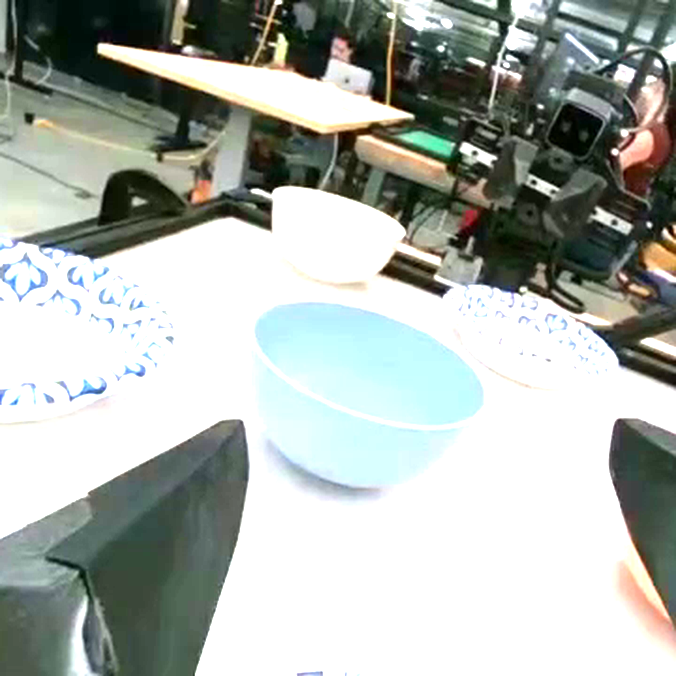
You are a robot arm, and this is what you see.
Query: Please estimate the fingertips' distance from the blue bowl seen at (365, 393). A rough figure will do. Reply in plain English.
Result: 33 centimeters, roughly.
